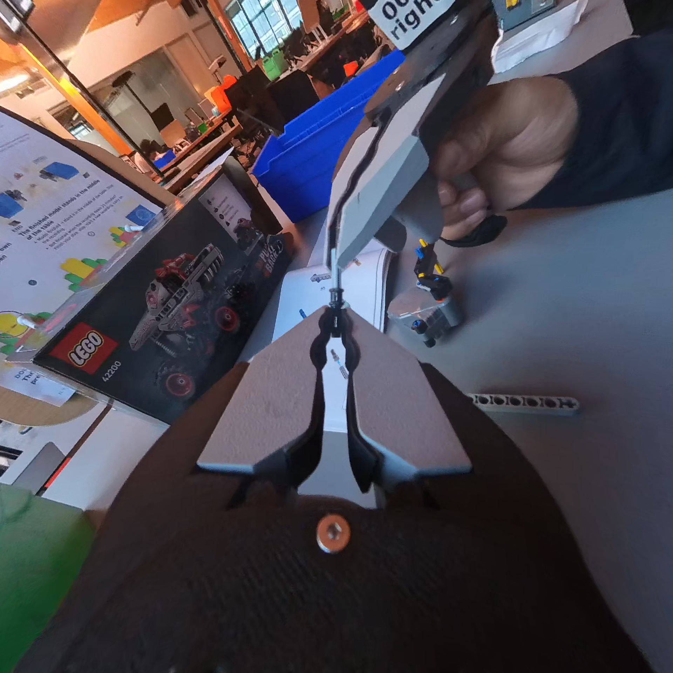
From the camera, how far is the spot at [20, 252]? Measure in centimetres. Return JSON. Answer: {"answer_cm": 31.3}
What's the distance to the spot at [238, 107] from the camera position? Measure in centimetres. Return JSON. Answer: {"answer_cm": 367.8}
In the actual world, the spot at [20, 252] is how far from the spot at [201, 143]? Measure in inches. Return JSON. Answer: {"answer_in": 191.5}
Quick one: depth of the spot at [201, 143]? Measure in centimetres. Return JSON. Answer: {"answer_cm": 405.4}
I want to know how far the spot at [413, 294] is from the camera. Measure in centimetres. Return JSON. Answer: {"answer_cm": 22.0}
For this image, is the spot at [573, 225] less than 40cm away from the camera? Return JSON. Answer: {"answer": true}
